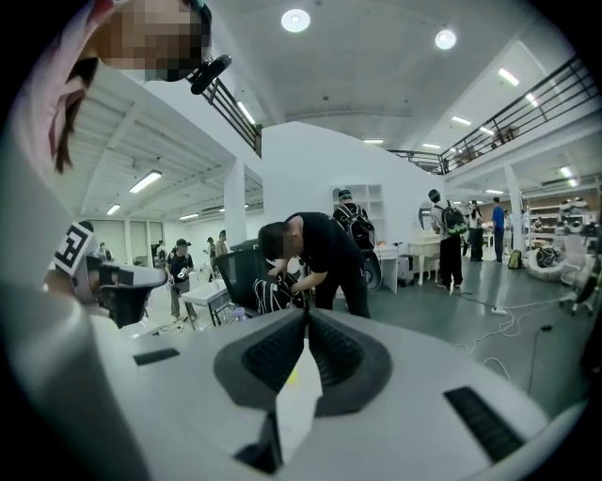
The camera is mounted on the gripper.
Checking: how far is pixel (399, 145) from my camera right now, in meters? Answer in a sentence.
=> Seen from the camera, pixel (399, 145) lies at a depth of 4.75 m.
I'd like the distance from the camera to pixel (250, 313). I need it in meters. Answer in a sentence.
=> The distance between the lens and pixel (250, 313) is 0.74 m.
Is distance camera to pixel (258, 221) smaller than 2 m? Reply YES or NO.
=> NO
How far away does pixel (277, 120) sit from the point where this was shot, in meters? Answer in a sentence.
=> The distance from the camera to pixel (277, 120) comes out to 4.01 m.
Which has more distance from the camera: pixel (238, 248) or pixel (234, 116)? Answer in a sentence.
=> Of pixel (234, 116) and pixel (238, 248), the more distant from the viewpoint is pixel (234, 116).
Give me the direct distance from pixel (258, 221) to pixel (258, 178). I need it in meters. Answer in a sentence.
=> Measured in 3D, the distance from pixel (258, 221) to pixel (258, 178) is 2.30 m.
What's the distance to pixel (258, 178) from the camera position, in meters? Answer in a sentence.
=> From the lens, pixel (258, 178) is about 2.76 m away.
